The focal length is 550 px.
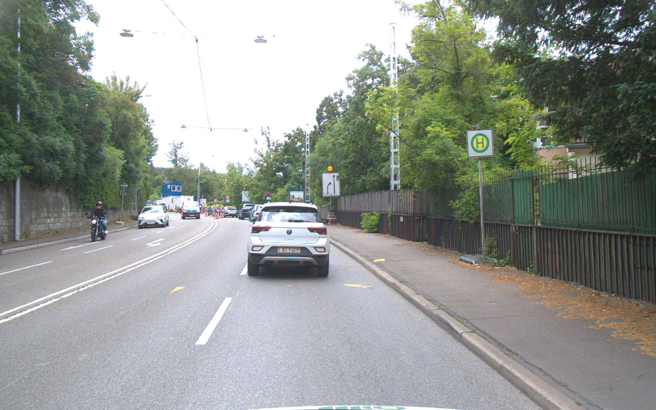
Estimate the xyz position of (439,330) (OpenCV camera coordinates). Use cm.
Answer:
(136, 156, 704)

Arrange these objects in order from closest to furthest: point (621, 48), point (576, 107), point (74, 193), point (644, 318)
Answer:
point (621, 48)
point (644, 318)
point (576, 107)
point (74, 193)

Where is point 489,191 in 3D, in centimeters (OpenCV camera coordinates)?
(368, -24, 1300)

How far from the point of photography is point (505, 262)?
39.1 ft

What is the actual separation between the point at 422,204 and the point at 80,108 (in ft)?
60.0

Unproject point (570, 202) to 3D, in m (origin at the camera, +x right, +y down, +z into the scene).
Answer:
(4.09, 0.01, 9.53)

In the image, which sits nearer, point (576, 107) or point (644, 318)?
point (644, 318)

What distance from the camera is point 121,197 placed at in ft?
143

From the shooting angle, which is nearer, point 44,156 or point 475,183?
point 475,183

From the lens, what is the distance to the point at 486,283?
9807 millimetres

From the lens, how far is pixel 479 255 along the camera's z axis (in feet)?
41.2

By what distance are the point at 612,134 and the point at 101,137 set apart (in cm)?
2834

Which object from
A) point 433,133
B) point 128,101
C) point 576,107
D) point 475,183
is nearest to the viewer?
point 576,107

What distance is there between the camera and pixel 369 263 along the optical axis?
46.2ft

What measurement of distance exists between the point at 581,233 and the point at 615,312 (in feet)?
7.82

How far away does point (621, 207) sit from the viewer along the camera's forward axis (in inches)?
317

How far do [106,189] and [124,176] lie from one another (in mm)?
6643

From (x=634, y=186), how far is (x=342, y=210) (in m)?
30.1

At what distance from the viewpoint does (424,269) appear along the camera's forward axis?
39.4 feet

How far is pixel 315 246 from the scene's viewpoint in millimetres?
11053

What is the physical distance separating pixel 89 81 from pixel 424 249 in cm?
2229

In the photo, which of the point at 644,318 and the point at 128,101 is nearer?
the point at 644,318

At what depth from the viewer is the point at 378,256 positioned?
15.5 metres
